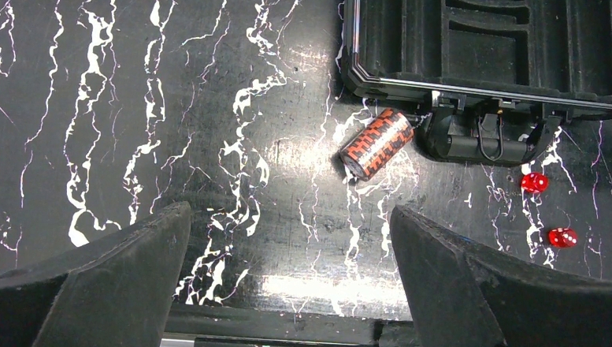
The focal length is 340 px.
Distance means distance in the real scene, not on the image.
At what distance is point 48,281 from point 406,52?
0.36 m

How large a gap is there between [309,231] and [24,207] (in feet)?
0.89

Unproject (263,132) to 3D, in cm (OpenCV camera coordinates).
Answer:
(-4.4, -4.2, 34.7)

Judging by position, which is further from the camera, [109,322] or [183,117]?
[183,117]

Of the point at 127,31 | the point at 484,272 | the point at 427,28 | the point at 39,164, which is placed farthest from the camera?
the point at 427,28

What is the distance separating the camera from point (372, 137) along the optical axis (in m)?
0.33

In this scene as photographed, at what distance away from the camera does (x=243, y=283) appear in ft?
1.08

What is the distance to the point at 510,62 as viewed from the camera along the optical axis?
15.41 inches

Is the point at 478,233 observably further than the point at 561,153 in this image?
No

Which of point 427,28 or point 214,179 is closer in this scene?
point 214,179

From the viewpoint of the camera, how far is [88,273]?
0.07 metres

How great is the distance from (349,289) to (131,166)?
0.812 feet

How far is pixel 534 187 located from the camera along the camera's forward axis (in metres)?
0.38

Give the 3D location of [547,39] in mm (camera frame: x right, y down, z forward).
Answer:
(273, -152, 389)

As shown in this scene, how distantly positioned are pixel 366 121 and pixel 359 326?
0.22 metres

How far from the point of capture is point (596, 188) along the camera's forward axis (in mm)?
404

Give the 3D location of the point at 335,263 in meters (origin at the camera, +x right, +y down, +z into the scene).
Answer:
(0.029, 0.090, 0.346)

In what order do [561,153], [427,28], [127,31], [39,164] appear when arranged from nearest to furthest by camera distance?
[39,164], [127,31], [427,28], [561,153]

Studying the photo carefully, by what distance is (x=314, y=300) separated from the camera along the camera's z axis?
0.34 metres

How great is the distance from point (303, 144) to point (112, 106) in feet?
0.64

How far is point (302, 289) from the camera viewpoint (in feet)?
1.11

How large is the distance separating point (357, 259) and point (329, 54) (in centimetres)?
21.9

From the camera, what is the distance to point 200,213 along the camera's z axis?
32.9 centimetres
